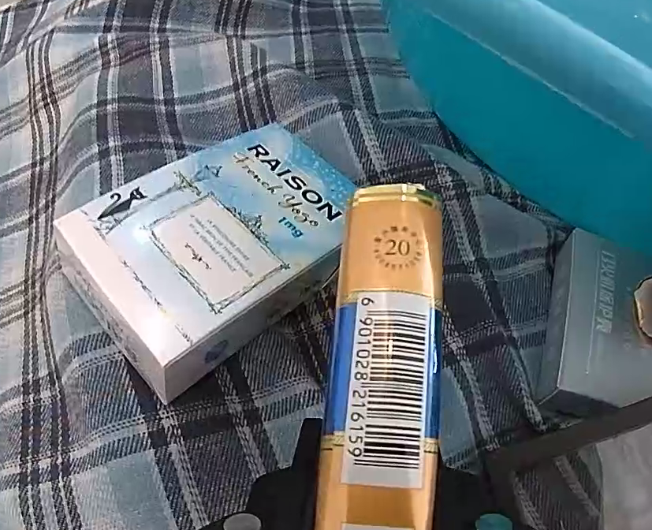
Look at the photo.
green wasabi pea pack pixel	no green wasabi pea pack in view
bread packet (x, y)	no bread packet visible
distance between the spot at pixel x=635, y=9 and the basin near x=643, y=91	28.1 centimetres
